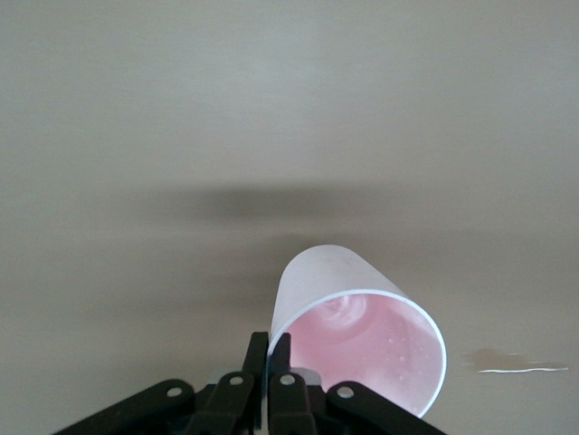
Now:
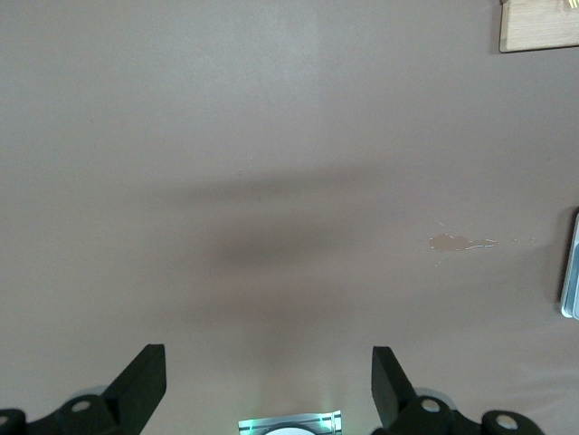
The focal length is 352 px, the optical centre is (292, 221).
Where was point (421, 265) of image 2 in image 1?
[447, 391]
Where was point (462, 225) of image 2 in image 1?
[518, 338]
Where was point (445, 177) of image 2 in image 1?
[500, 263]
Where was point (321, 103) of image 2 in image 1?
[313, 128]
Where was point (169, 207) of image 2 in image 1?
[46, 272]
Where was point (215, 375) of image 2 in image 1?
out of view
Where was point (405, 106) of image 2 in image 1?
[451, 147]
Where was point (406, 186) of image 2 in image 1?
[438, 272]
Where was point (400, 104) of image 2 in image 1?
[442, 143]
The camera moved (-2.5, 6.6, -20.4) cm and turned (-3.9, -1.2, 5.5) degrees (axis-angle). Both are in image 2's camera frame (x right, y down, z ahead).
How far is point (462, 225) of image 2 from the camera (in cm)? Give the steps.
Same point in image 1: (518, 338)
Lens distortion: small
With the camera's turn undone = (518, 338) rotated by (3.9, 1.2, -5.5) degrees = (533, 291)
Parallax in x = 533 − 462 = 71 px
Pixels from centre = 533 − 292 = 241 px
Depth = (focal length × move right − pixels from centre × move ahead) ÷ parallax = (352 × (-2.5) − 241 × (-20.4)) ÷ 71 = (-880 − (-4916.4)) ÷ 71 = 4036.4 ÷ 71 = 56.9 cm
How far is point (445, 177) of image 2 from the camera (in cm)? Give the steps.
Same point in image 1: (500, 263)
Lens distortion: small
With the camera's turn undone = (500, 263) rotated by (3.9, 1.2, -5.5) degrees = (511, 219)
Parallax in x = 511 − 445 = 66 px
Pixels from centre = 511 − 292 = 219 px
Depth = (focal length × move right − pixels from centre × move ahead) ÷ parallax = (352 × (-2.5) − 219 × (-20.4)) ÷ 66 = (-880 − (-4467.6)) ÷ 66 = 3587.6 ÷ 66 = 54.4 cm
